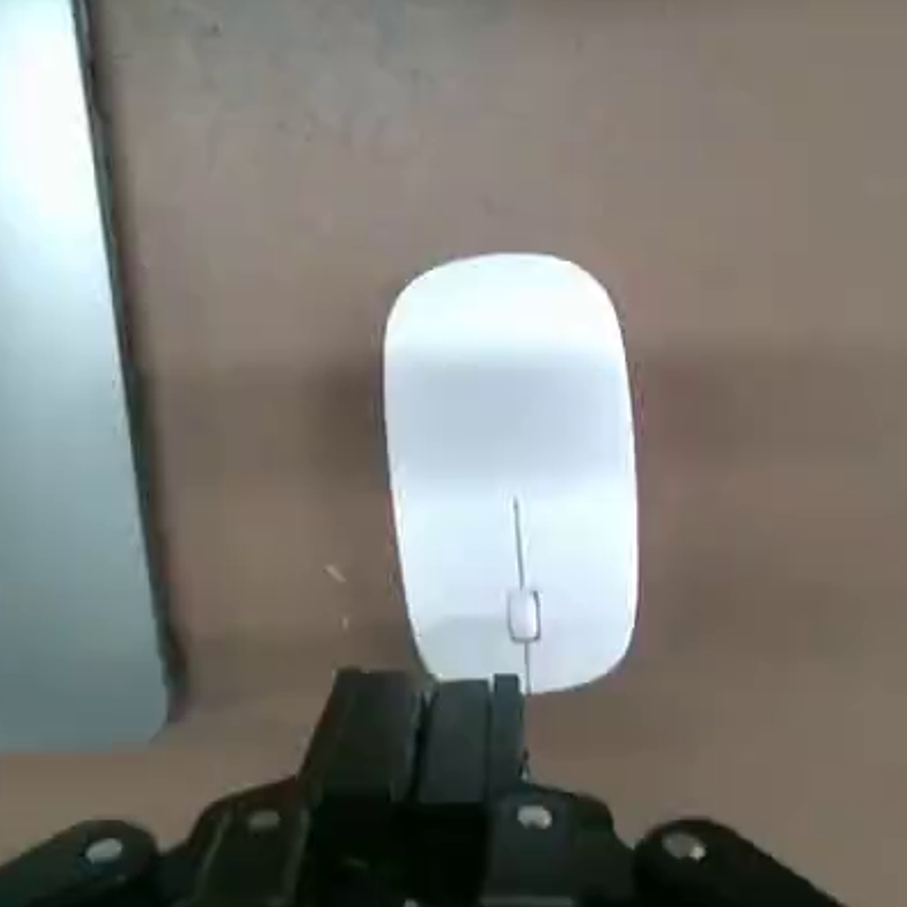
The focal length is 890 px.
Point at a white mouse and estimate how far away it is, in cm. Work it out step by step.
Pixel: (507, 395)
Edges: (500, 254), (522, 680)
Span in pixels = √((522 - 500)² + (680 - 254)²) = 427 px
Physical span ≈ 10.7 cm
Distance = focal length × physical span / span in pixels = 890 × 10.7 / 427 = 22.3 cm
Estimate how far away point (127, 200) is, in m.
0.211
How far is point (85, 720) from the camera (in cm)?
23.0
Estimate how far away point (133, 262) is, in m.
0.214
